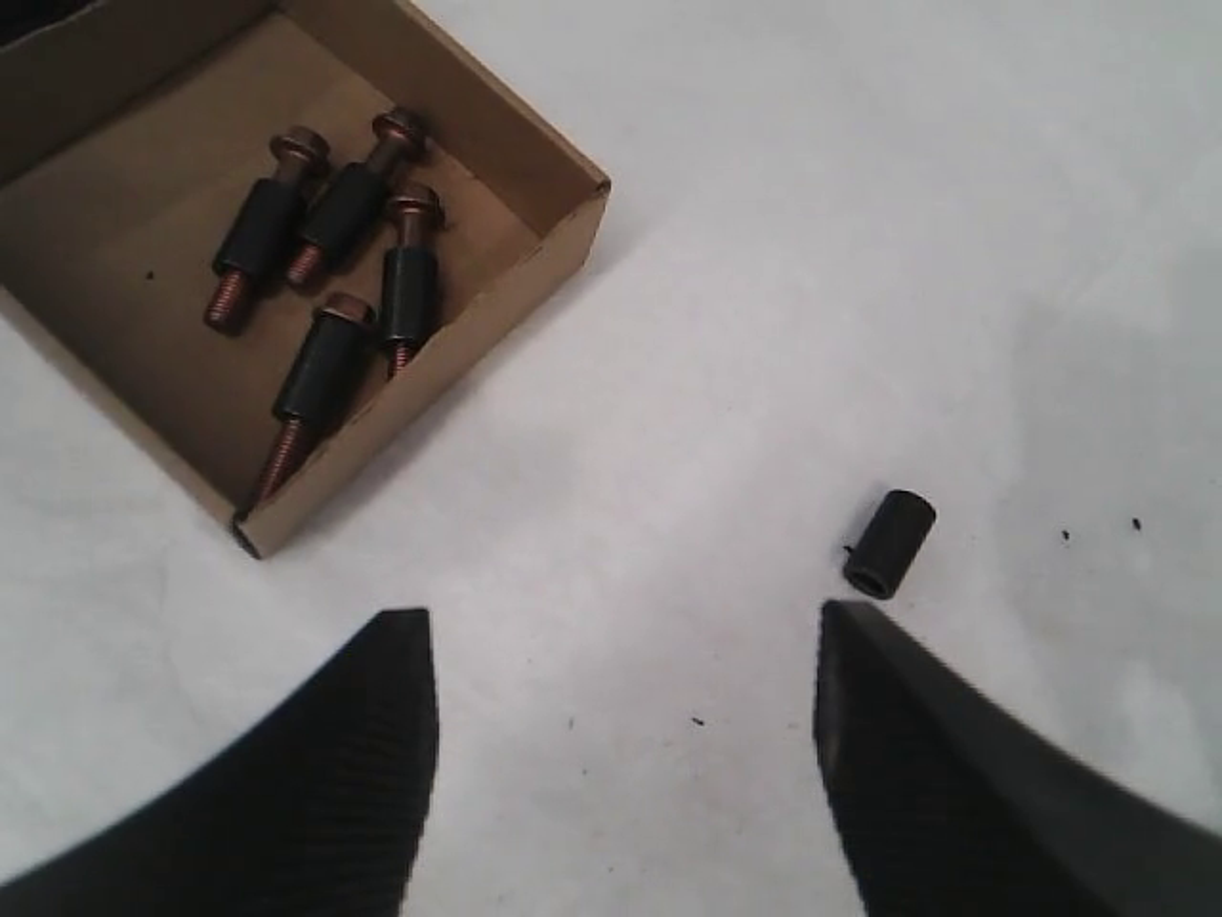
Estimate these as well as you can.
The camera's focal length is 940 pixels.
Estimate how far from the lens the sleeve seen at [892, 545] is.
It's 31.1 centimetres away.

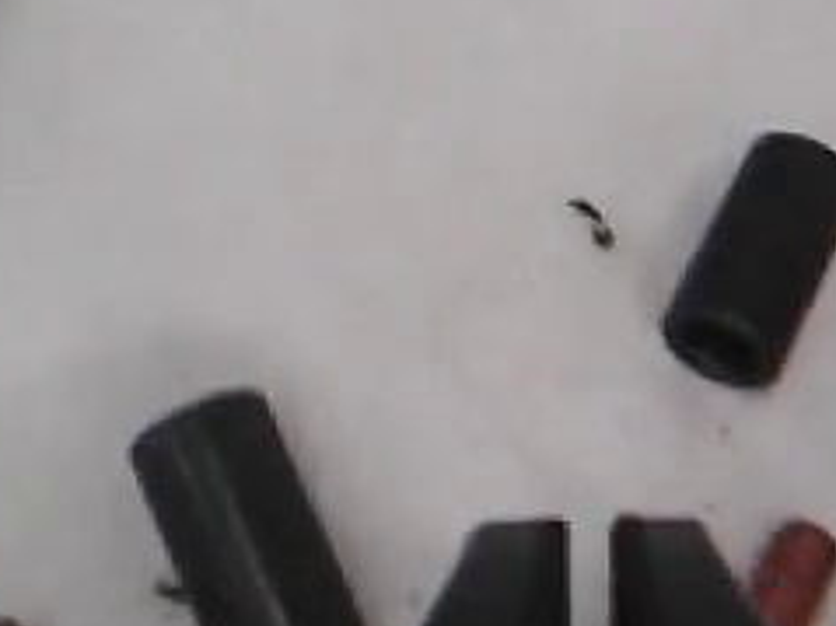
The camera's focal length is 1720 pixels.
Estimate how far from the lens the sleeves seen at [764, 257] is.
It's 23.5 centimetres away.

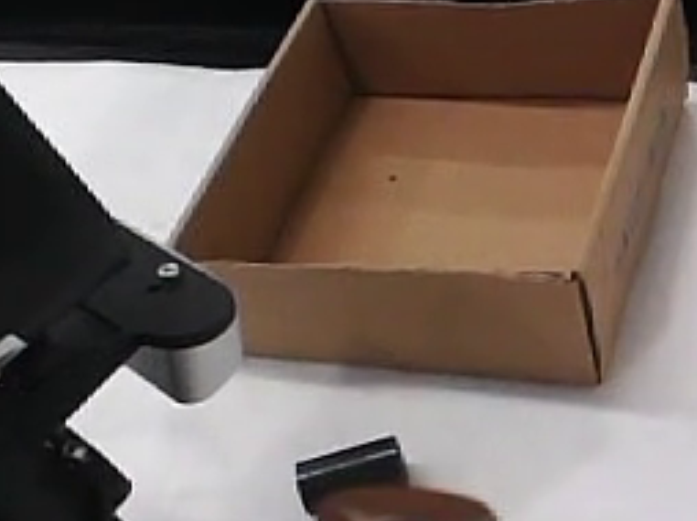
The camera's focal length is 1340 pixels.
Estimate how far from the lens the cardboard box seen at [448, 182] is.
It's 50.5 centimetres away.

